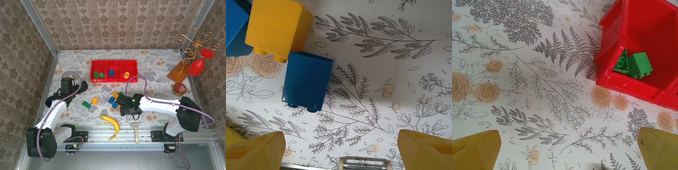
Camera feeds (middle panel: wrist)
the yellow-orange brick at (279, 28) L/R:
left
TCP lateral offset to the dark blue brick at (308, 81) (centimeters; count right as positive):
-2.4
depth of the dark blue brick at (308, 81) (centimeters):
10.0
